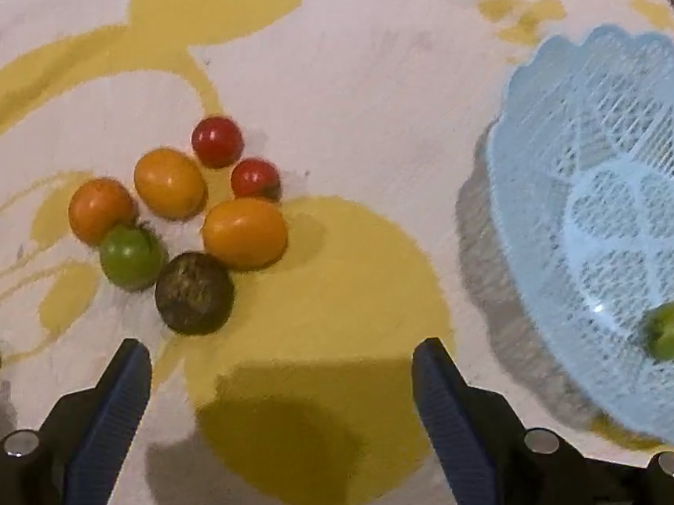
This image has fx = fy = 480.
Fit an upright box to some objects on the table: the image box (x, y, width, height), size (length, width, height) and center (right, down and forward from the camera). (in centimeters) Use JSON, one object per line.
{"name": "red cherry tomato", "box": [191, 116, 53, 53], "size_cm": [2.7, 2.2, 1.9], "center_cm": [-6.7, -6.0, 26.2]}

